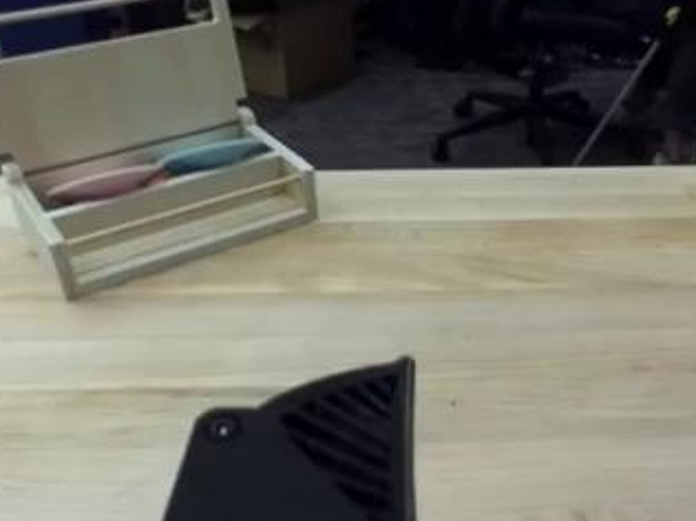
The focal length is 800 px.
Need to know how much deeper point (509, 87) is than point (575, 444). 300.3 centimetres.
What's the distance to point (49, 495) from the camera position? 39.3 centimetres.
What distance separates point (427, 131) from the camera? 303.8 centimetres.
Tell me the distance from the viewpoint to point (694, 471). 37.6 centimetres.
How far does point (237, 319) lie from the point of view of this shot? 50.6 centimetres.
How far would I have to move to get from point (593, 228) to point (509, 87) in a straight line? 295.3 centimetres.
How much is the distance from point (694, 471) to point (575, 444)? 5.9 centimetres.
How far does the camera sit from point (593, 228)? 57.7 centimetres.
